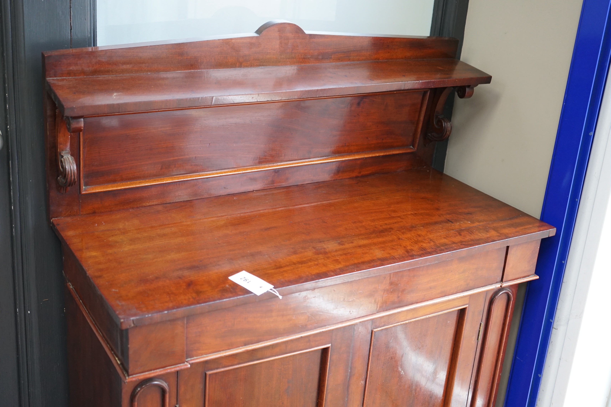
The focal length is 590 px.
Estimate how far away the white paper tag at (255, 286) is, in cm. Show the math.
Endpoints: (235, 274), (281, 298)
Actual size ≈ 11.7 cm
Size in the image = √((281 - 235)² + (298 - 274)²) = 52 px
Distance from the camera = focal length × actual size / size in the image = 590 × 11.7 / 52 = 132.8 cm
